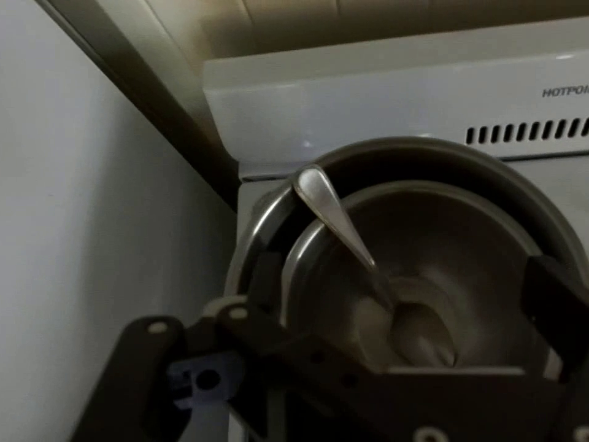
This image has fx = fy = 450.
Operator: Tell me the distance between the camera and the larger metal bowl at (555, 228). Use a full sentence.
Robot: The larger metal bowl at (555, 228) appears at a camera distance of 10.1in.
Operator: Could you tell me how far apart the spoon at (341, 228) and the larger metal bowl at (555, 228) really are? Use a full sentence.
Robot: The vector from the spoon at (341, 228) to the larger metal bowl at (555, 228) has a length of 5.1in.
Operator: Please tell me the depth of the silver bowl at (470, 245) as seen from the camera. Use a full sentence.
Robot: From the viewpoint of this photo, the silver bowl at (470, 245) is 12.3in away.
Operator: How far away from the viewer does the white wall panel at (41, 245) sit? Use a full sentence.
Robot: The estimated depth of the white wall panel at (41, 245) from the camera is 12.5in.
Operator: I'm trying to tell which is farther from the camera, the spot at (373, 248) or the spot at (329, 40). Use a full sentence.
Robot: Of the spot at (373, 248) and the spot at (329, 40), the one sitting further away is the spot at (329, 40).
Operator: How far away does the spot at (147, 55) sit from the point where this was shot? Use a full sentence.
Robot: Measured from the camera, the spot at (147, 55) is 17.8in away.
